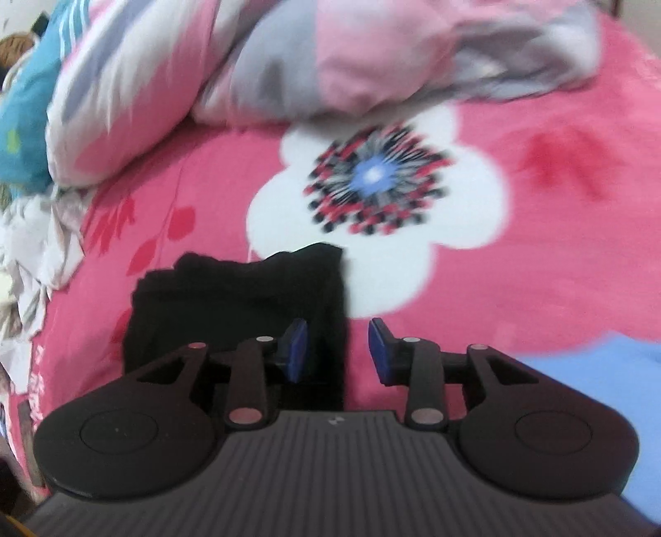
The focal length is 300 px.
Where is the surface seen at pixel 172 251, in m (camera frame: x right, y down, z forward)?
(-0.175, -0.003, 0.308)

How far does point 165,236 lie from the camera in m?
0.323

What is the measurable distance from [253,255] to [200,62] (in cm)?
22.8

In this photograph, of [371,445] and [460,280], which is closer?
[371,445]

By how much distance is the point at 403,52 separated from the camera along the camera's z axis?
21.9 cm

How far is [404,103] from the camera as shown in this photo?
29.2cm

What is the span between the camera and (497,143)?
0.242 m

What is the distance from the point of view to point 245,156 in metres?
0.333

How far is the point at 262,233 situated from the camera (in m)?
0.278

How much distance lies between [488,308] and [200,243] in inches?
10.66

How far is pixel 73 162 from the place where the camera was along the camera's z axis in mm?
320

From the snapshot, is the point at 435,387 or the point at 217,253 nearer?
the point at 435,387

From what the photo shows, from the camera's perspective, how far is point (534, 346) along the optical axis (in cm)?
16.9

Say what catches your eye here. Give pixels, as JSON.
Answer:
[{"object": "black garment", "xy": [240, 306]}]

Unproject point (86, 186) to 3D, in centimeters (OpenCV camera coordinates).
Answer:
(-41.9, -11.7, 39.5)

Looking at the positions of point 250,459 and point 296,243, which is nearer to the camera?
point 250,459

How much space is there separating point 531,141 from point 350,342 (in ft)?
0.804

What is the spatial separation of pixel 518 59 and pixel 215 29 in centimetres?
32.2
